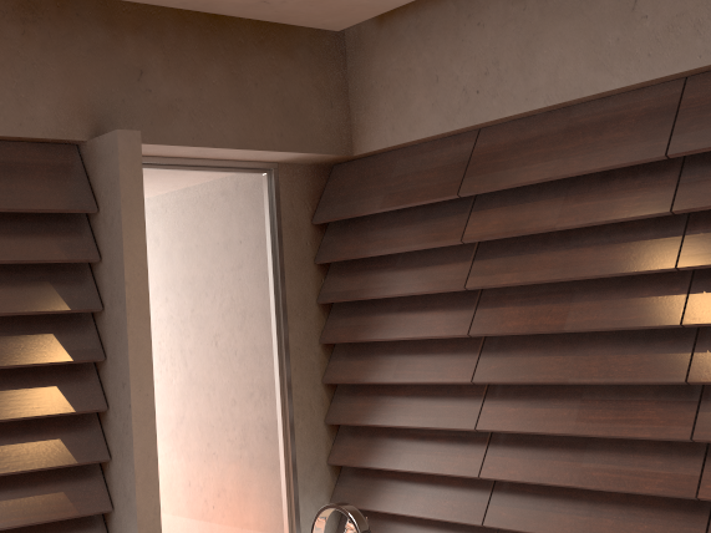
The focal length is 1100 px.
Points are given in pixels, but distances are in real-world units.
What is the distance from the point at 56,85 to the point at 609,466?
2.51m

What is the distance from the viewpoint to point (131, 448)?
4034 millimetres

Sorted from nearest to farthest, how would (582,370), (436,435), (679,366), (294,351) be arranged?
(679,366) < (582,370) < (436,435) < (294,351)

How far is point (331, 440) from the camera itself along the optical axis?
525cm

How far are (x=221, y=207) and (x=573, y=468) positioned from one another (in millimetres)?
1938

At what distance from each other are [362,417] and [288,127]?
53.2 inches

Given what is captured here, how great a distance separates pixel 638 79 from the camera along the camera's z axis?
3.94 metres

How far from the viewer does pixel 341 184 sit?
524cm

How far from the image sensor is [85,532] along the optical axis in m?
4.12

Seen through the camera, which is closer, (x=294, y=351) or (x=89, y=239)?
(x=89, y=239)

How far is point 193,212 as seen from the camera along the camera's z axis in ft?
16.1

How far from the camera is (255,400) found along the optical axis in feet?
16.5

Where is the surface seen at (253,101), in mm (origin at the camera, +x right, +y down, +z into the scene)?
(-447, -722, 4804)

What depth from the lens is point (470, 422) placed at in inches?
177

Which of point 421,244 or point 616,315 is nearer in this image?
point 616,315

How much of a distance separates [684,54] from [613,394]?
1.22 metres

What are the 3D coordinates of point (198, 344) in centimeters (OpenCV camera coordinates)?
(-69, 34, 486)

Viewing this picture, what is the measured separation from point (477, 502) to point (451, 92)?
1.69m

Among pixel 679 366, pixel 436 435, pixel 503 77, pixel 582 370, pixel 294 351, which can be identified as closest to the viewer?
pixel 679 366

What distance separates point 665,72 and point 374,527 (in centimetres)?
240

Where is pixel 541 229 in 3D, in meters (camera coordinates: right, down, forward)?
(0.69, -0.14, 4.19)

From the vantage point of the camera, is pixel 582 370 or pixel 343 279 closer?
pixel 582 370

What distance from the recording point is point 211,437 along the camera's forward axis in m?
4.86
